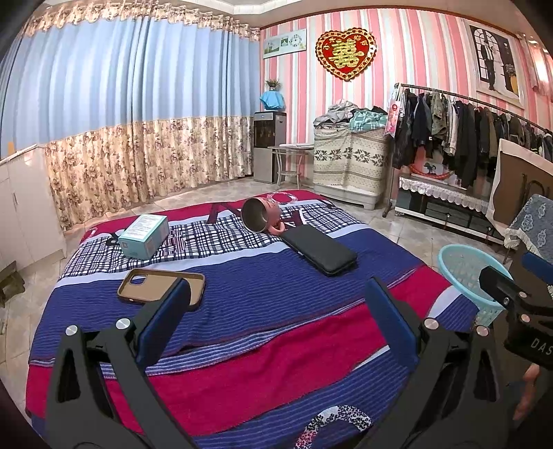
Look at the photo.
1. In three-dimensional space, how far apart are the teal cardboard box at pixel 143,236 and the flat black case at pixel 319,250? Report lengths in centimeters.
34.2 cm
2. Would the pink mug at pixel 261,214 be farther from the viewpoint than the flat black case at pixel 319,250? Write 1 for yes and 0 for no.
1
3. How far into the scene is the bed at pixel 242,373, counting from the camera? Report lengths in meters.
0.184 m
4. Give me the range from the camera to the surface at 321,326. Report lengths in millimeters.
244 mm
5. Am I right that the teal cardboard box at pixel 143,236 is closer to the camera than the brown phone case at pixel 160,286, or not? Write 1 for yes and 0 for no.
0
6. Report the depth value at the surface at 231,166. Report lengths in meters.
2.998 m
